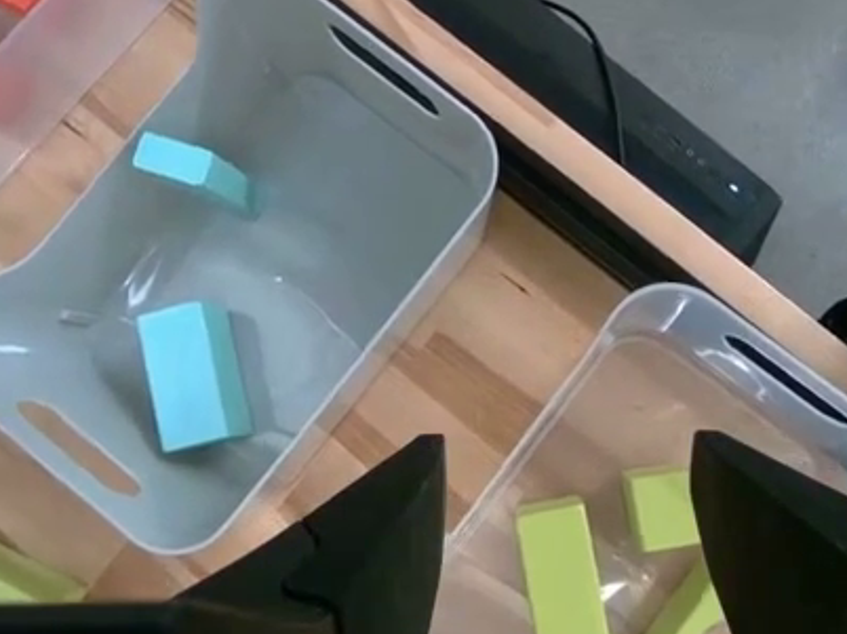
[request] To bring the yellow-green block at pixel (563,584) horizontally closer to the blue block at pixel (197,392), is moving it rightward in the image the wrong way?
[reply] yes
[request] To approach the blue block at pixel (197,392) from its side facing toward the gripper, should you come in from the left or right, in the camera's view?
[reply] right
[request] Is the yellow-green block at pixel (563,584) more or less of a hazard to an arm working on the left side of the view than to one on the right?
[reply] less
